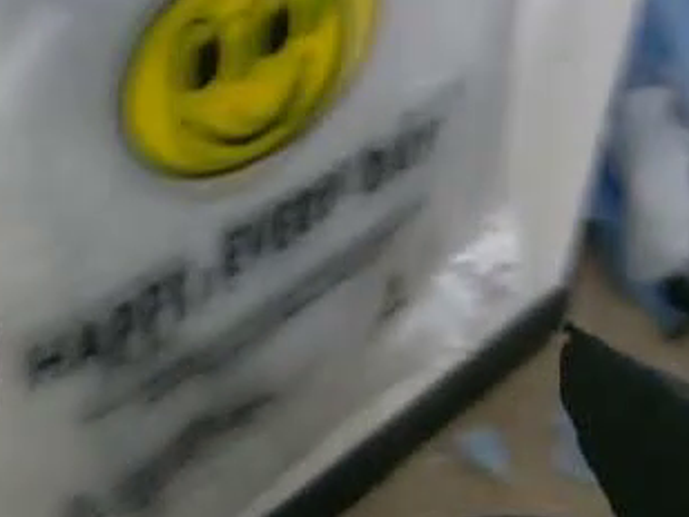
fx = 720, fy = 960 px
distance camera pixel <63, 141>
[cm] A rough figure will do.
Answer:
23 cm.
Of the two, pixel <342, 237> and pixel <108, 306>, which is closest to the camera?
Answer:
Pixel <108, 306>.
Find the depth of pixel <324, 346>. [cm] A rough figure will do.
Answer:
35 cm.
how far away is pixel <357, 362> from the camera in this shot
[cm] A rough figure will do.
Answer:
38 cm.
What's the depth to pixel <59, 76> (cm)? A rough figure will do.
Answer:
23 cm.
I want to know how far pixel <163, 188> is from the camera. [cm] A rough figure will do.
Answer:
27 cm.
